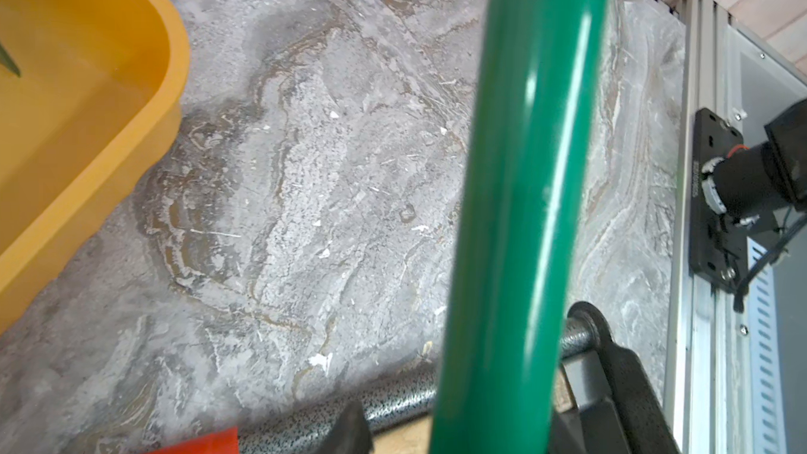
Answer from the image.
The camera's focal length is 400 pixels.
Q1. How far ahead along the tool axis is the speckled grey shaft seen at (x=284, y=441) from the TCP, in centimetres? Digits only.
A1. 6.0

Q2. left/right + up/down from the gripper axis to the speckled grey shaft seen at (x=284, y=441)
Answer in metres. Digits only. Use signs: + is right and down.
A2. [-0.080, 0.106]

